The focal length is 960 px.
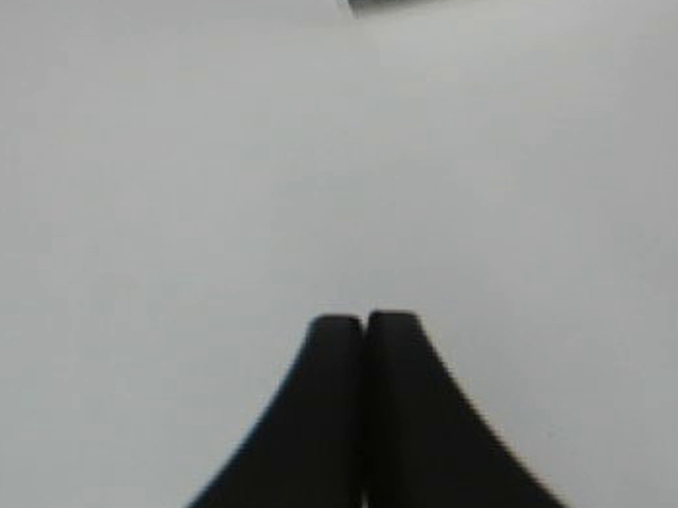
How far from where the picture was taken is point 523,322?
1.348 ft

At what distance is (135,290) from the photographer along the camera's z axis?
1.452 ft

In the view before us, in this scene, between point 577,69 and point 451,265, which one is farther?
point 577,69

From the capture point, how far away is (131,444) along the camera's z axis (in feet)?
1.31

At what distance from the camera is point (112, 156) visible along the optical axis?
49.3 centimetres

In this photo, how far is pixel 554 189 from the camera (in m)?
0.45

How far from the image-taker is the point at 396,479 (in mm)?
87

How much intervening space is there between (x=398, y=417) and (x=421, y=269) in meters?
0.34

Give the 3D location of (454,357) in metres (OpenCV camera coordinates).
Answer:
(0.048, 0.042, 0.405)

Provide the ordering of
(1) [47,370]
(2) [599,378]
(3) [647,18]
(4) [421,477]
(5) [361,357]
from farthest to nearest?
(3) [647,18]
(1) [47,370]
(2) [599,378]
(5) [361,357]
(4) [421,477]

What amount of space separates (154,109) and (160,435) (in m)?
0.18

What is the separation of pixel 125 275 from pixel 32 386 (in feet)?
0.20

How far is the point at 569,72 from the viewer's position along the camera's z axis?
488 millimetres

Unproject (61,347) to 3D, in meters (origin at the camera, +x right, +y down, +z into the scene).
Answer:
(-0.120, 0.040, 0.430)

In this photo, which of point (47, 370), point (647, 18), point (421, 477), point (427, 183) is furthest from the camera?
point (647, 18)

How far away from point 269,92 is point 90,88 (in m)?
0.10

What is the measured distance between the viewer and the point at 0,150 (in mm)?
503

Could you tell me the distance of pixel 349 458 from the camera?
88 millimetres

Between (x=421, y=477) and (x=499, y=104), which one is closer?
(x=421, y=477)

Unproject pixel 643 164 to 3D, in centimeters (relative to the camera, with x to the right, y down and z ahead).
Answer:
(14.4, -4.2, 45.0)

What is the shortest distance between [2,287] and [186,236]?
8.5 cm

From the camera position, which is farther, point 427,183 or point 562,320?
point 427,183

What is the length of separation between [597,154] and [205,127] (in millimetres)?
198
